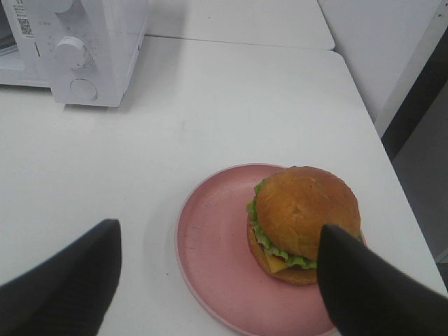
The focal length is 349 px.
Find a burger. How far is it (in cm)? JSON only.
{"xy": [305, 220], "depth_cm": 29.0}
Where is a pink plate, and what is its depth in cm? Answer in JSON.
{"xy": [224, 260], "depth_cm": 35.5}
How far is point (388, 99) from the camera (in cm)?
56.1
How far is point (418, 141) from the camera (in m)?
0.972
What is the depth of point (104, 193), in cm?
42.7
